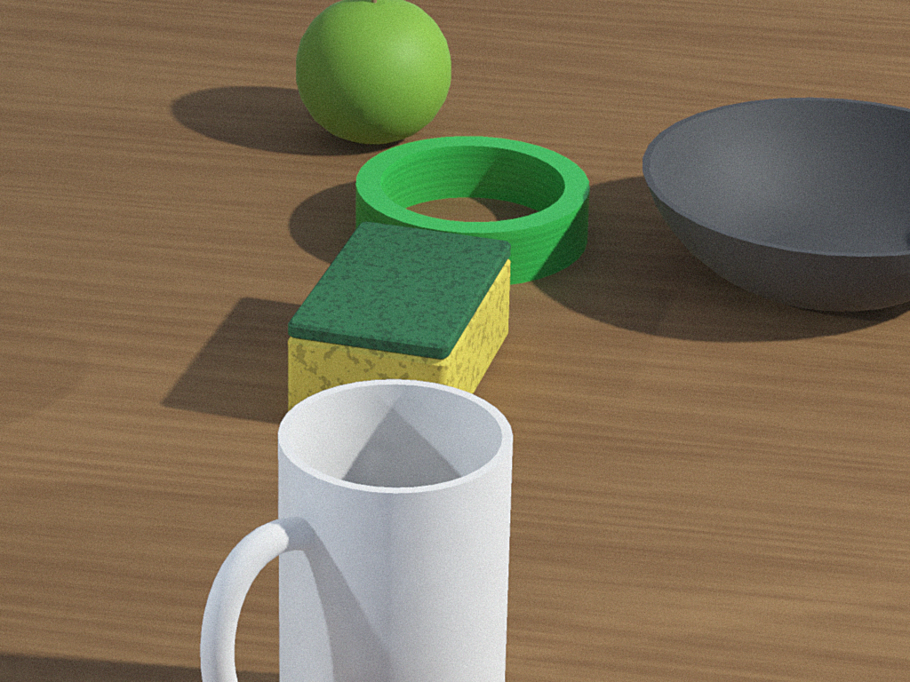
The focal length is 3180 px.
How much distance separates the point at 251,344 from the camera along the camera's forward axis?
4.020ft

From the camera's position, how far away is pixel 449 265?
119.8 cm

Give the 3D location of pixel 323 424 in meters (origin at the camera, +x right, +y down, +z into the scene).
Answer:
(-0.040, 0.025, 0.962)

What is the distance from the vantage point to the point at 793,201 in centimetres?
133.0

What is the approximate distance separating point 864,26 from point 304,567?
0.687 m

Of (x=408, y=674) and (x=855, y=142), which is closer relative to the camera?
(x=408, y=674)

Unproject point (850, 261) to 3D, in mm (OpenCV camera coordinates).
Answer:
(150, -30, 1206)

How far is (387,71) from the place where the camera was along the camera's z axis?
4.460ft

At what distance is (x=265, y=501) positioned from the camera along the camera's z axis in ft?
3.672

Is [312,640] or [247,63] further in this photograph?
[247,63]

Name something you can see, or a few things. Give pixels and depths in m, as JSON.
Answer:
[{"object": "bowl", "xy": [793, 198], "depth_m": 1.331}]

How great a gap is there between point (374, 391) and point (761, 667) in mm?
167

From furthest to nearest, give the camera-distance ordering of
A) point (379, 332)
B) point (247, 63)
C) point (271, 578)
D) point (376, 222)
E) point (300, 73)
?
1. point (247, 63)
2. point (300, 73)
3. point (376, 222)
4. point (379, 332)
5. point (271, 578)

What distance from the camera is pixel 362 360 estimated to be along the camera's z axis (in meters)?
1.151

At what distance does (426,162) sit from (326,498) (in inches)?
17.33

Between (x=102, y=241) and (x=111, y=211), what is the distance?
0.029 m

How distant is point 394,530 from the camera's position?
0.913 metres

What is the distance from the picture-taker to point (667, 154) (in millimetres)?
1301
